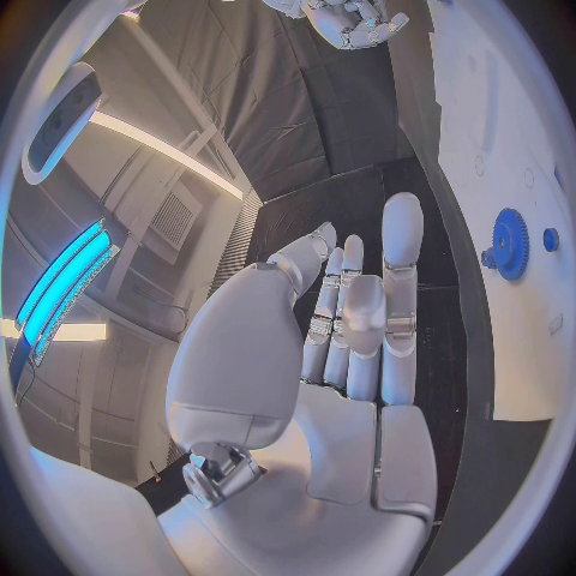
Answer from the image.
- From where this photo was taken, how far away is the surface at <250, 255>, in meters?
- Depth: 1.216 meters.
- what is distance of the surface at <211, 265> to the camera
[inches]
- Around 64.8 inches.
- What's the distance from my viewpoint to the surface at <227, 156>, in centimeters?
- 200.8 centimeters.
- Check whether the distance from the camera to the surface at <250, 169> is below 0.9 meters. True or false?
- false
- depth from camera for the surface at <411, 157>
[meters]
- Looks like 0.818 meters.
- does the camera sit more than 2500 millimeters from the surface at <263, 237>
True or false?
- false
